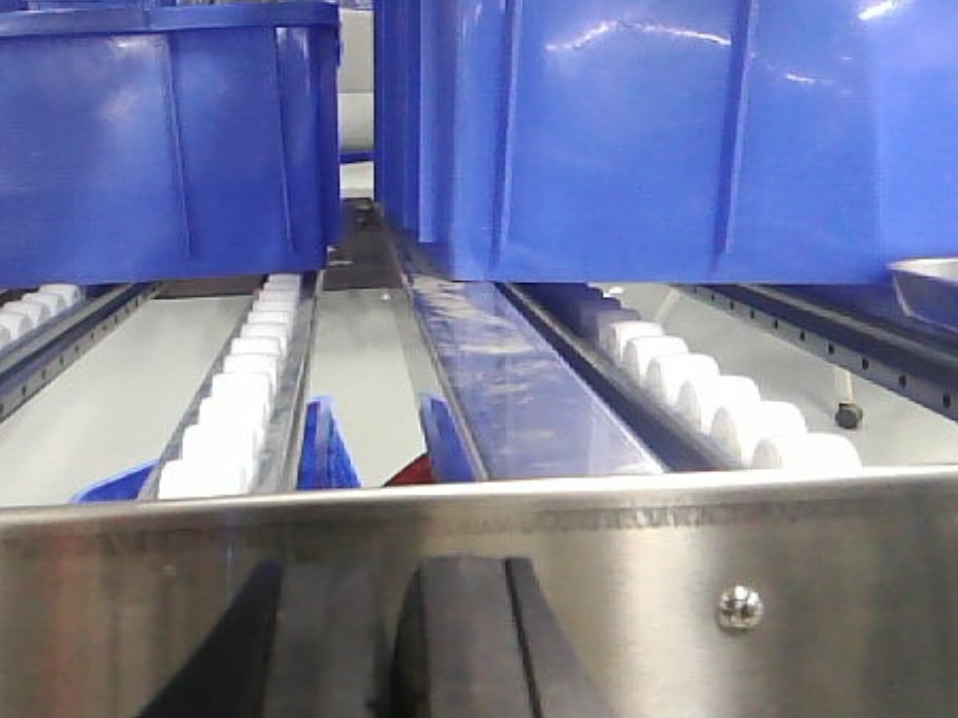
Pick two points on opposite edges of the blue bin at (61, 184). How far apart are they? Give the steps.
True size ≈ 16.6 cm
Opposite edges: (52, 13), (67, 278)
Size in the image = √((67 - 52)² + (278 - 13)²) = 265 px
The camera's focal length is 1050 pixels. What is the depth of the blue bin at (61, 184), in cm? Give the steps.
Distance from the camera = focal length · true size / size in the image = 1050 · 16.6 / 265 = 65.8 cm
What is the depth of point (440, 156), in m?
0.498
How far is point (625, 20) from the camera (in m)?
0.453
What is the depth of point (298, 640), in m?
0.091
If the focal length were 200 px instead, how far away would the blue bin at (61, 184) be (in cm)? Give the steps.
Distance from the camera = focal length · true size / size in the image = 200 · 16.6 / 265 = 12.5 cm
